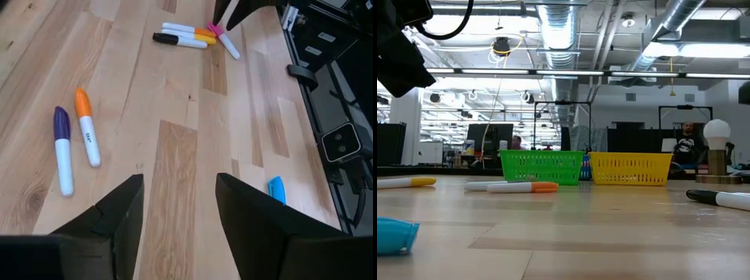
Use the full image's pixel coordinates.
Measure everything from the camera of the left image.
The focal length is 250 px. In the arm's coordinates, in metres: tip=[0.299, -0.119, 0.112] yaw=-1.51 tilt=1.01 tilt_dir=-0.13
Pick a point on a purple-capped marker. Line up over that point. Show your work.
Purple-capped marker: pixel (63, 152)
Spot straight below the gripper: (128, 251)
Gap right in the image ≈ -0.067 m
Gap up in the image ≈ 0.075 m
Image right, in the arm's axes = (cos(yaw), sin(yaw)) = (cos(-1.51), sin(-1.51)) = (0.061, -0.998)
Image up, in the arm's axes = (-sin(yaw), cos(yaw)) = (0.998, 0.061)
Move = gap right × image right + gap up × image up = -0.067 × (0.061, -0.998) + 0.075 × (0.998, 0.061) = (0.071, 0.071) m
Target = tip + move = (0.299, -0.119) + (0.071, 0.071) = (0.370, -0.048) m
Length of the move = √(0.071² + 0.071²) = 0.100 m
Lined up already (within 0.02 m)? 0.100 ≥ 0.02, so no
